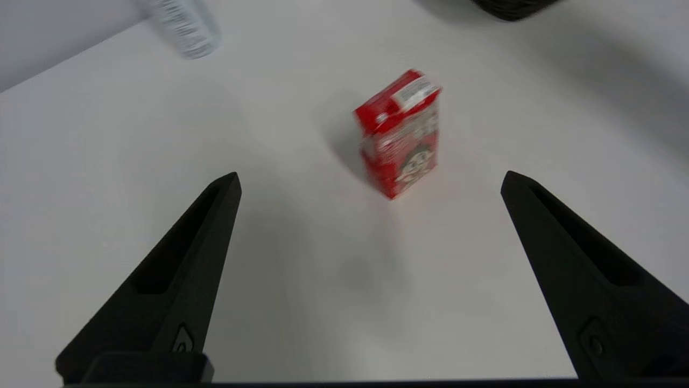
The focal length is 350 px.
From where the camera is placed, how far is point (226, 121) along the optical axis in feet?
1.08

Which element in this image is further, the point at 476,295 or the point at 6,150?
the point at 6,150

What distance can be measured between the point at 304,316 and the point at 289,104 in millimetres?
192

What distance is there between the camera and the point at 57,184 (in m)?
0.33

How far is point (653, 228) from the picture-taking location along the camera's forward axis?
0.23m

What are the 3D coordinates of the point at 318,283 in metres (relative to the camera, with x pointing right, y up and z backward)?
(-0.022, -0.061, -0.249)

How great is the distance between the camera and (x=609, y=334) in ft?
0.24

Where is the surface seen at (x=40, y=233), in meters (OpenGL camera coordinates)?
(-0.277, -0.031, -0.307)

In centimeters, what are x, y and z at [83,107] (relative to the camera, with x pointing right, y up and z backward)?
(-28.7, 9.8, -37.1)

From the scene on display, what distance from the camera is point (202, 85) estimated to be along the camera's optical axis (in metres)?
0.35

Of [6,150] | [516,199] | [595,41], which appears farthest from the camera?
[6,150]

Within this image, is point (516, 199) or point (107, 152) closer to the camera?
point (516, 199)

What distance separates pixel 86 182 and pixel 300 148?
8.22 inches

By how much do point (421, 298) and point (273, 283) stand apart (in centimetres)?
10.7

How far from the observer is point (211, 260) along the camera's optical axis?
9.3 cm

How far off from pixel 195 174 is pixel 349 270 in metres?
0.17

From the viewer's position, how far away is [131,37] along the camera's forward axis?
411mm

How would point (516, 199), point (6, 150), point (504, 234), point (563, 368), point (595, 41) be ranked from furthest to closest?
point (6, 150)
point (595, 41)
point (504, 234)
point (563, 368)
point (516, 199)

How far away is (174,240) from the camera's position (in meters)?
0.09

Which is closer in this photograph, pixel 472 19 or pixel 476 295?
pixel 476 295

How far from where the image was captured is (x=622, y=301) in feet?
0.23

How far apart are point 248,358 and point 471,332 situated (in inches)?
5.85

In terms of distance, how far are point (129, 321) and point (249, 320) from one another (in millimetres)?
191
